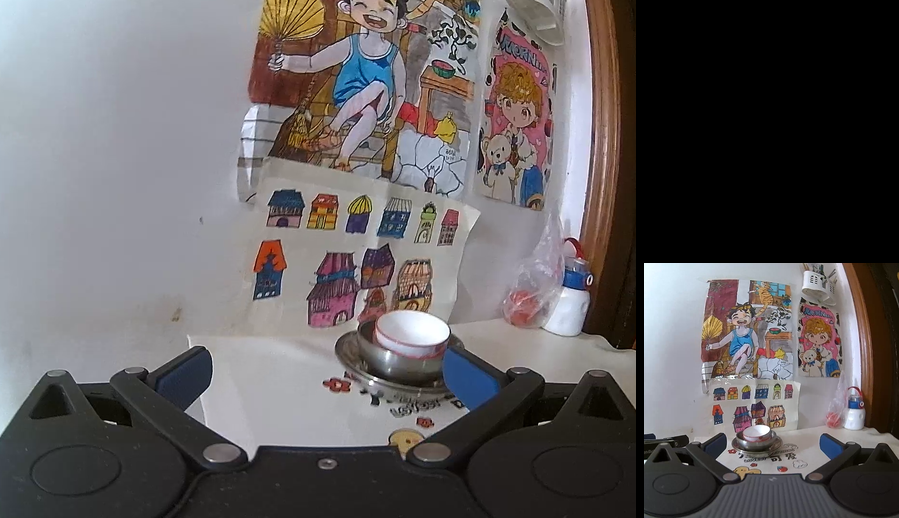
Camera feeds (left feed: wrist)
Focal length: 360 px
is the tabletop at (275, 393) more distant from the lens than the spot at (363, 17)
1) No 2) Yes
1
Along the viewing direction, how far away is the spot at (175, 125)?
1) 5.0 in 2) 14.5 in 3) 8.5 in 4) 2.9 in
2
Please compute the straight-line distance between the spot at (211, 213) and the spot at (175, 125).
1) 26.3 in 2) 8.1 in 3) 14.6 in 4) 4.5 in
4
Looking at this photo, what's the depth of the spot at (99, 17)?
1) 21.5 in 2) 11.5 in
2
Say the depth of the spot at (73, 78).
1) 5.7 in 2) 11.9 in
2
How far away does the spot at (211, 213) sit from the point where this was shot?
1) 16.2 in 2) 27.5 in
1
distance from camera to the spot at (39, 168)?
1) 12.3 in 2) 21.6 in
1
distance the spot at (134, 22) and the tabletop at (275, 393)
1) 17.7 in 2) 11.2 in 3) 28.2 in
1
